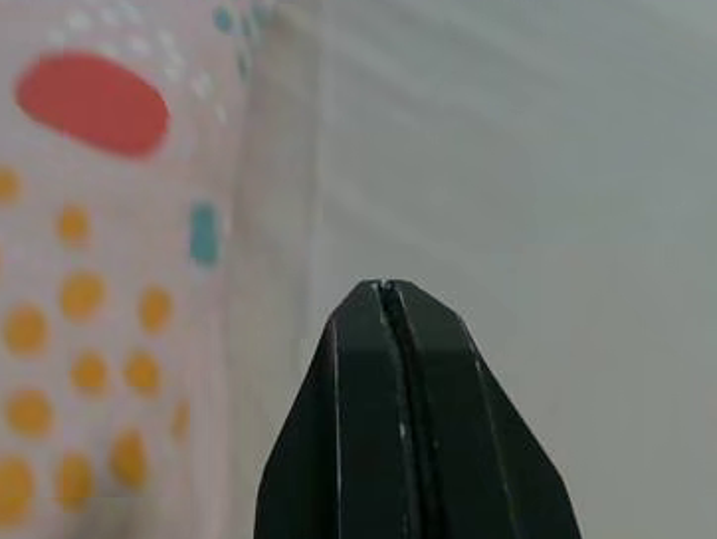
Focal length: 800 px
**I need the actual distance from the point at (x=121, y=161) to the point at (x=40, y=197), not the on-screen one.**
It comes to 0.040 m.

**Camera-to-point at (x=545, y=468) range?**
It's 0.078 m away.

**Guess how far the point at (x=40, y=197) is from the lens.**
Somewhere near 0.243 m.

**Work out how far the point at (x=405, y=448) is from the point at (x=319, y=292).**
It comes to 0.278 m.

**What is the direct line distance between the point at (x=300, y=185) and the point at (x=410, y=510)?**
0.338 m or so.

**Which of the point at (x=405, y=448) and the point at (x=300, y=185) is the camera farther from?**
The point at (x=300, y=185), it's more distant.

**What's the camera-distance offset of the point at (x=319, y=292) beyond the point at (x=410, y=510)?**
Depth difference is 0.282 m.

**Range to the point at (x=121, y=161)?**
Around 0.276 m.

